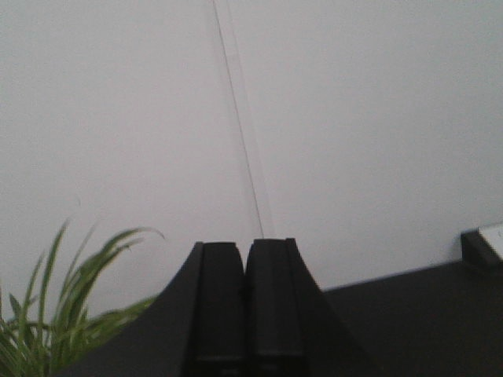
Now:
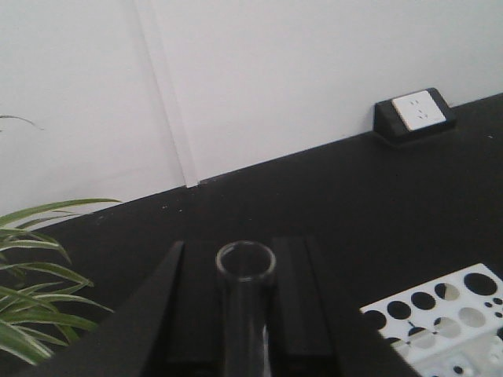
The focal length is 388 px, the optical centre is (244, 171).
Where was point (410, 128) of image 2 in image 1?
[500, 258]
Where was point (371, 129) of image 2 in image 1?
[460, 257]
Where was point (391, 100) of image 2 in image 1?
[477, 230]
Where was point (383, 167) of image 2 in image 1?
[477, 295]
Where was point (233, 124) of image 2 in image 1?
[322, 245]
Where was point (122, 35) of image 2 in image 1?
[235, 168]
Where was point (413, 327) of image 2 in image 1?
out of view
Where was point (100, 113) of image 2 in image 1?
[210, 229]
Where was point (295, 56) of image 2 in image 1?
[378, 186]
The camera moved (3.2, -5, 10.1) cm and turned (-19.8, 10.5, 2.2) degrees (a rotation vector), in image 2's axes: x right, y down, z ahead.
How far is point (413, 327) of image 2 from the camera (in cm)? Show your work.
In image 1: out of view, so can't triangulate
Estimated depth ≈ 37.5 cm
